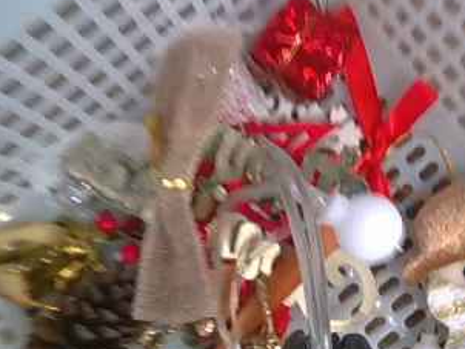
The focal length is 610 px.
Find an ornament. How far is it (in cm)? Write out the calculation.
Location: (301, 48)
Opposite edges: (279, 87), (322, 11)
Size in the image = sqrt((322 - 279)^2 + (87 - 11)^2) = 87 px
Actual size ≈ 3.5 cm
Depth = focal length * actual size / size in the image = 610 * 3.5 / 87 = 24.5 cm
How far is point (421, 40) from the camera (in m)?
0.25
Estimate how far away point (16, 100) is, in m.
0.20
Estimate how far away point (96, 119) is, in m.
0.24
